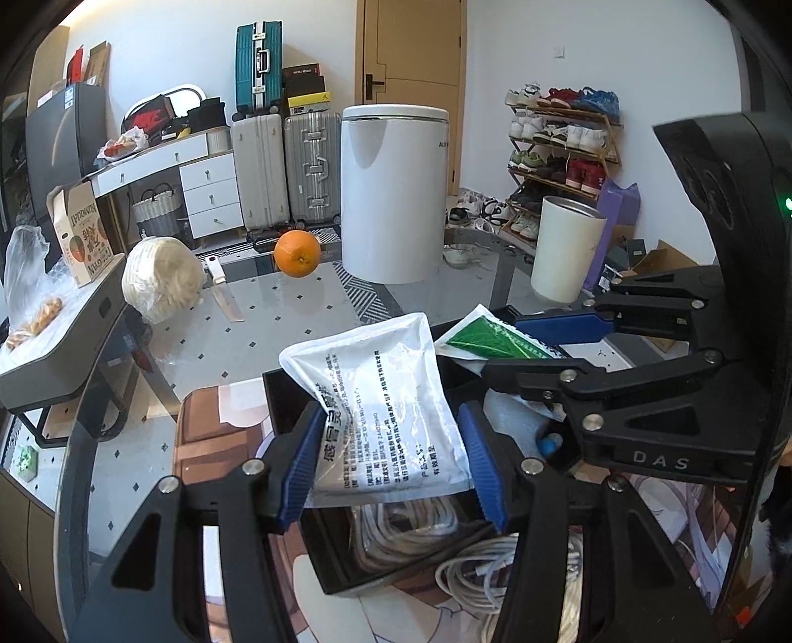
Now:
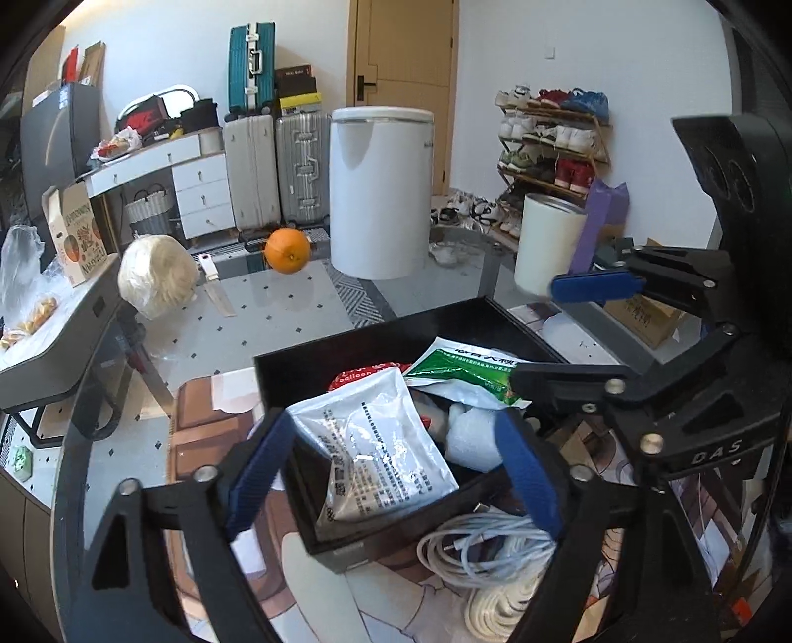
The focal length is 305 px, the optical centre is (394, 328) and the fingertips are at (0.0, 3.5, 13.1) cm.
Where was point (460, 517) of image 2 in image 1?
[481, 543]
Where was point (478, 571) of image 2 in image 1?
[497, 595]
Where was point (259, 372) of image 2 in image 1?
[267, 386]
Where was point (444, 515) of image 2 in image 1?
[466, 543]
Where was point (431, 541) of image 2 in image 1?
[451, 567]
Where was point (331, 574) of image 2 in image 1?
[345, 597]
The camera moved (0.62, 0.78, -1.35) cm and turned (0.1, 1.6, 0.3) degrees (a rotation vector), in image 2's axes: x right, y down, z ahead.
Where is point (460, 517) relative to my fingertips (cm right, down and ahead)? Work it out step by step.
In image 1: (481, 543)
Lens distortion: too large to triangulate
Estimated depth ≈ 13.7 cm
Right of the camera ≈ 3.5 cm
Down from the camera ≈ 10.1 cm
From the fingertips = (right, down, depth) - fingertips = (3.5, 10.1, 13.7) - (0.0, 3.5, 13.1) = (3.5, 6.6, 0.6) cm
Between the fingers? no
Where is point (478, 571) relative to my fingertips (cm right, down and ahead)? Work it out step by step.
In image 1: (497, 595)
Lens distortion: too large to triangulate
Estimated depth ≈ 11.5 cm
Right of the camera ≈ 4.3 cm
Down from the camera ≈ 12.4 cm
From the fingertips = (right, down, depth) - fingertips = (4.3, 12.4, 11.5) - (0.0, 3.5, 13.1) = (4.3, 8.9, -1.6) cm
Between the fingers? no
